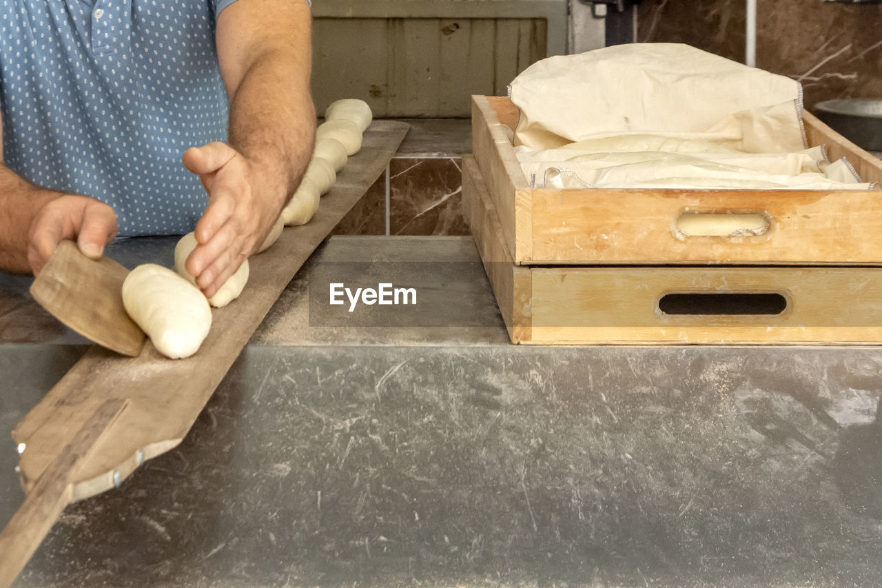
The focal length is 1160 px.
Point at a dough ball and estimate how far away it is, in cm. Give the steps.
Pixel: (167, 309)
Endpoints: (132, 269), (198, 348)
Span in the image = √((198 − 132)² + (348 − 269)²) = 103 px
Physical span ≈ 10.5 cm
Distance = focal length × physical span / span in the image = 1160 × 10.5 / 103 = 118.3 cm
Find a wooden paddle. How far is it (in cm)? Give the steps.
Pixel: (88, 298)
Endpoints: (49, 257), (140, 352)
Span in the image = √((140 − 49)² + (352 − 257)²) = 132 px
Physical span ≈ 13.2 cm
Distance = focal length × physical span / span in the image = 1160 × 13.2 / 132 = 116.0 cm
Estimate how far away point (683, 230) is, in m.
1.27
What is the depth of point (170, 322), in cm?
115.4
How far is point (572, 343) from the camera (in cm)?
127.5
